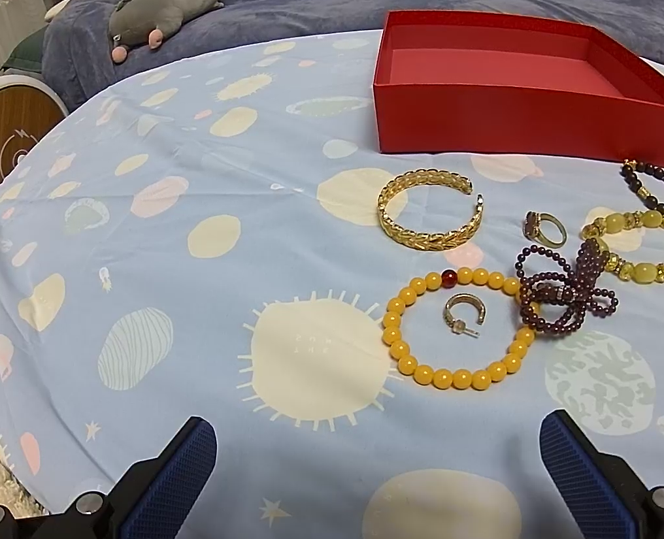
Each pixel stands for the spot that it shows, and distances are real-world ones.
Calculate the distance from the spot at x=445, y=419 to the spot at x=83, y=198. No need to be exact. 0.33 m
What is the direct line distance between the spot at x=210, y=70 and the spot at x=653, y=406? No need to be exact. 0.56 m
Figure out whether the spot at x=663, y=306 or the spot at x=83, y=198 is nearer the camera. The spot at x=663, y=306
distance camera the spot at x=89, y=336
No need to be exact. 0.19 m
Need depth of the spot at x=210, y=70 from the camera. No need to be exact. 0.47 m
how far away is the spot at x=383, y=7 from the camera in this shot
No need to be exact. 0.82 m
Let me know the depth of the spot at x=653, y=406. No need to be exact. 0.12 m
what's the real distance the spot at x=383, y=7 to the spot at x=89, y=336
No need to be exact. 0.95 m
